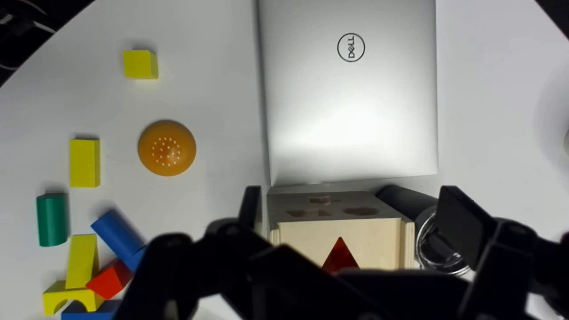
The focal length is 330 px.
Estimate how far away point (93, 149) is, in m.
0.396
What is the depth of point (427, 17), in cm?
41.5
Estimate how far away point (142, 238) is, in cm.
42.9
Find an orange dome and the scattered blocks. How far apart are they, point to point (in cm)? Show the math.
Orange dome: pixel (166, 148), depth ~ 39.8 cm
Scattered blocks: pixel (84, 163), depth ~ 39.6 cm
Difference across the image ~ 10.1 cm
Depth difference = 39.8 - 39.6 = 0.2 cm
Straight-line distance = sqrt(difference across the image**2 + depth difference**2) = sqrt(10.1**2 + 0.2**2) = 10.1 cm
